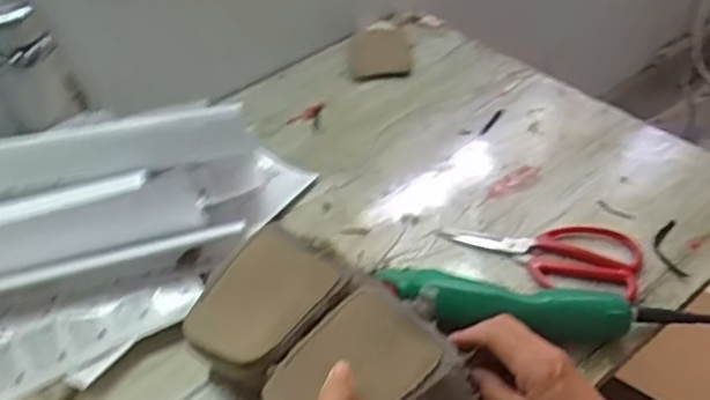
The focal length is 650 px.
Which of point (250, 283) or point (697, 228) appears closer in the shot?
point (250, 283)

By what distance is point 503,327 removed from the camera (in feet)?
1.710

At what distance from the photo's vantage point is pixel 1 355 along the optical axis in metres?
0.597

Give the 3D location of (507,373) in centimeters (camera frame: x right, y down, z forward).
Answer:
(11.9, 13.6, 51.2)

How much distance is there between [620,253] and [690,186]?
0.452ft

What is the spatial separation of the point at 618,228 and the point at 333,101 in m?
0.447

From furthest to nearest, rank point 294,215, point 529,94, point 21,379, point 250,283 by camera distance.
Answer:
point 529,94 > point 294,215 > point 21,379 > point 250,283

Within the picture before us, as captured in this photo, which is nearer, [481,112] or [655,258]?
[655,258]

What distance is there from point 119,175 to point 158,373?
210 millimetres

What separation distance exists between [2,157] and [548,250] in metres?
0.556

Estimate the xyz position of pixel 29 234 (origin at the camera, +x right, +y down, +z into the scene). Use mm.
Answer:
(-343, 36, 689)

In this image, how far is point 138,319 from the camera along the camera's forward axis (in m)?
0.609

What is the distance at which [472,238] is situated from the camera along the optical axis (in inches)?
26.47

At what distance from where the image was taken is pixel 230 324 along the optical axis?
0.505m

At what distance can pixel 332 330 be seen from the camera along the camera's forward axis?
492 millimetres

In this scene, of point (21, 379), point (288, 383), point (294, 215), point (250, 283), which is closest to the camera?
point (288, 383)

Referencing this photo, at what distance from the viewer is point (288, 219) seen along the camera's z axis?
29.96 inches

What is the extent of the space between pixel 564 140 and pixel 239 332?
1.554 ft

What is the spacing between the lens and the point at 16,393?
23.05 inches

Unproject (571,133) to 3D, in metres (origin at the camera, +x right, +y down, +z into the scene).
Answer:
(0.264, -0.081, 0.799)

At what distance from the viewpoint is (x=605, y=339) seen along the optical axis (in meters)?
0.567

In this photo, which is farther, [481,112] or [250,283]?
[481,112]

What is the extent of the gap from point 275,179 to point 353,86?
23.2cm
